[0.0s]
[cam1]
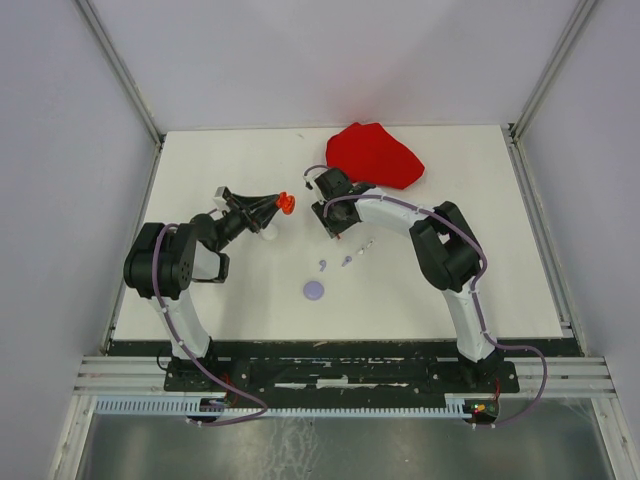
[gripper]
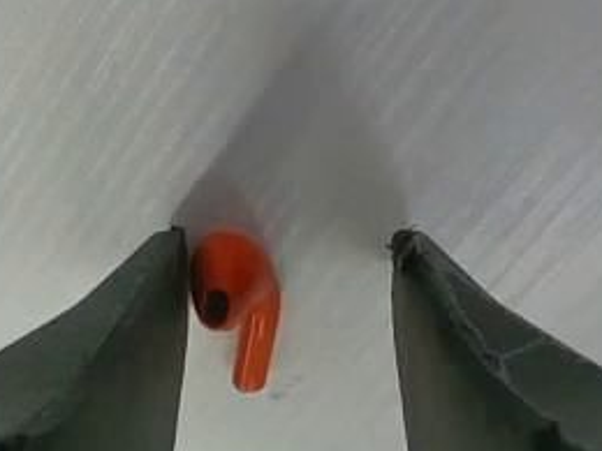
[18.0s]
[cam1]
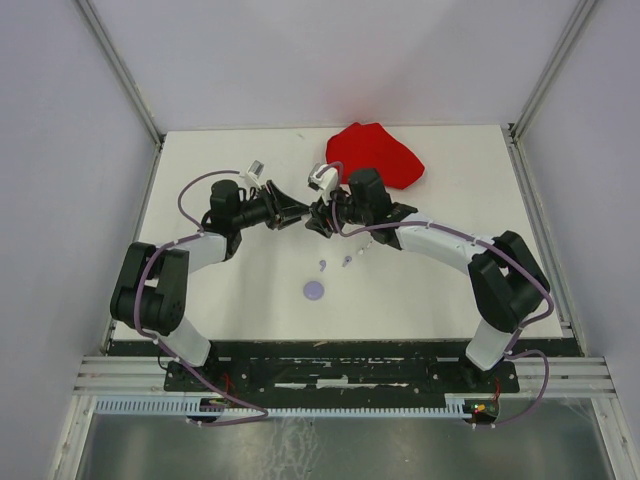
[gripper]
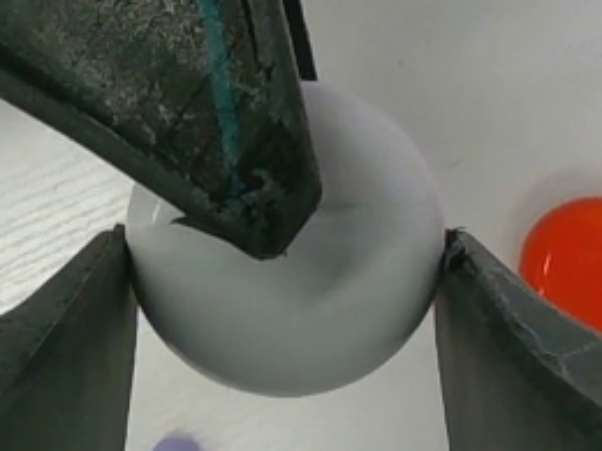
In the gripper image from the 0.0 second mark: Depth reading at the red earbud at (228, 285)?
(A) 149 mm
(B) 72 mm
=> A
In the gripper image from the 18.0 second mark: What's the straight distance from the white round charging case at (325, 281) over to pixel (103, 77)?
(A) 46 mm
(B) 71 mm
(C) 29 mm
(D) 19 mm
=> A
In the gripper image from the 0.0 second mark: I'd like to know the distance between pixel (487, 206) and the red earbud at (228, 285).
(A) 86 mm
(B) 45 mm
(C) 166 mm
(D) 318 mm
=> B
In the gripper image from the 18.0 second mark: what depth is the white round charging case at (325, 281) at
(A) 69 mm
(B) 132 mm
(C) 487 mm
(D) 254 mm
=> B
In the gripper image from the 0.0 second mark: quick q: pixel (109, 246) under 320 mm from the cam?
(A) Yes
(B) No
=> A
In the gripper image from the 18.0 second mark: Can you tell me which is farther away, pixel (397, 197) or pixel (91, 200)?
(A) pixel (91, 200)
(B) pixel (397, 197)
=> A
